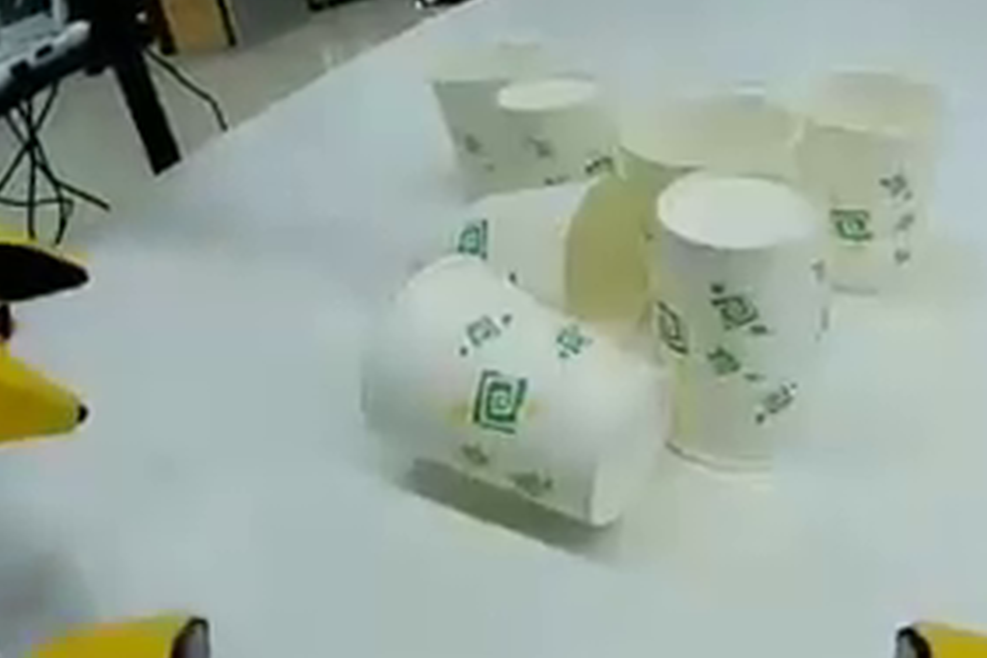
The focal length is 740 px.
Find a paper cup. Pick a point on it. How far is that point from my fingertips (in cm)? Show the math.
Where the fingertips would meet: pixel (608, 569), depth ≈ 12.8 cm
Paper cup: pixel (509, 393), depth ≈ 22.1 cm
Ahead = object depth − fingertip depth = 22.1 − 12.8 = 9.3 cm
Right of the fingertips ≈ -2.3 cm
Down from the fingertips ≈ -1.8 cm
Distance = √(ahead² + right² + down²) = √(9.3² + (-2.3)² + (-1.8)²) = 9.7 cm
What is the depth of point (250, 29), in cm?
408.2
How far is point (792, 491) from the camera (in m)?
0.234
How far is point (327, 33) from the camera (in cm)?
402.5
